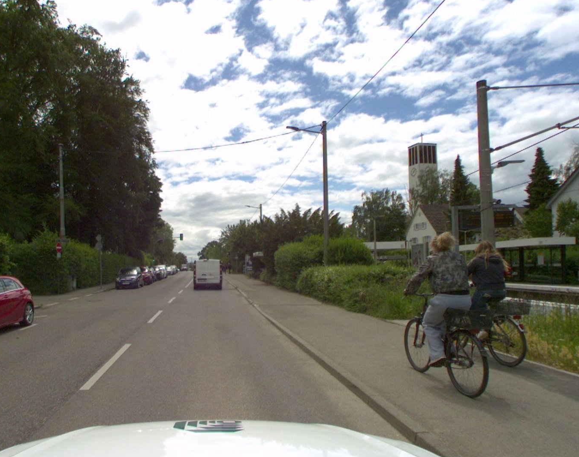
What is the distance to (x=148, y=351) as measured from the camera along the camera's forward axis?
686 cm

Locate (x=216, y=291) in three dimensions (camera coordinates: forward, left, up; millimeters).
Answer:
(24132, 4423, -3700)

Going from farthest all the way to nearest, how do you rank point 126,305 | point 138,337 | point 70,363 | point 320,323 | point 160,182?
point 160,182 > point 126,305 > point 320,323 > point 138,337 > point 70,363

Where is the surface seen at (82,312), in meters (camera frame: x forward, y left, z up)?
(13.03, 7.10, -2.84)

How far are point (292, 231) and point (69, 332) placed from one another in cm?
2358

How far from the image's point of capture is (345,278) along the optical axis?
607 inches

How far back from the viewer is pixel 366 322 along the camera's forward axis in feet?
35.4

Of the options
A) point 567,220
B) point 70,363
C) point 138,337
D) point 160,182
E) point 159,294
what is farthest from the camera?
point 160,182

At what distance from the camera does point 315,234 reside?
99.8 feet

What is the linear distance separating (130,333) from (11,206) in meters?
26.3

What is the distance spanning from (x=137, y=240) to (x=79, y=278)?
26.8 metres

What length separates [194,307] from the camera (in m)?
14.8

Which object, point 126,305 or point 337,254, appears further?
point 337,254

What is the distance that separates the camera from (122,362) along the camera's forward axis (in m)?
6.00

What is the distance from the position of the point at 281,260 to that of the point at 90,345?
59.3 ft

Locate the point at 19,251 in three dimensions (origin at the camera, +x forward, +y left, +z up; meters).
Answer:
(21.38, 15.55, -1.19)

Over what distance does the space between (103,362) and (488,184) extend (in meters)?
11.0

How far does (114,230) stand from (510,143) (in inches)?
1500

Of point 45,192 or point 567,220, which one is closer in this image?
point 45,192

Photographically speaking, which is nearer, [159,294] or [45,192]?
[159,294]

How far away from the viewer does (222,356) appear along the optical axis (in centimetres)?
675

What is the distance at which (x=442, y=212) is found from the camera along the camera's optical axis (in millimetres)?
86376

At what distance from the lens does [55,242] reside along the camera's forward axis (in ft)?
75.9
